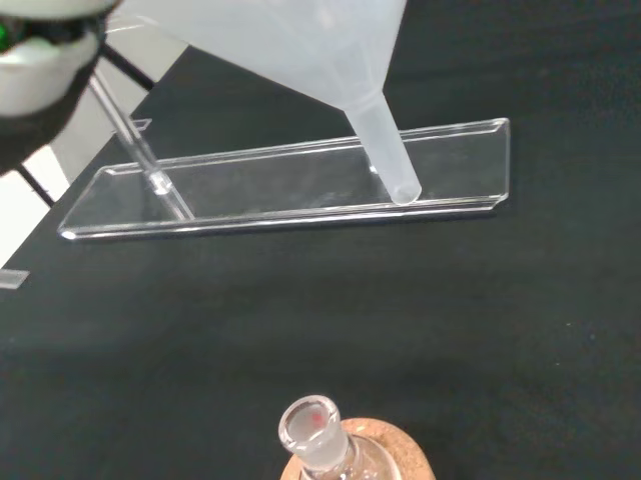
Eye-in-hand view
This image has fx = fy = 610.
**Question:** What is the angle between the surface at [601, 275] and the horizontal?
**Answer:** About 0°

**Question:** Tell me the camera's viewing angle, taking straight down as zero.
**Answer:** About 48°

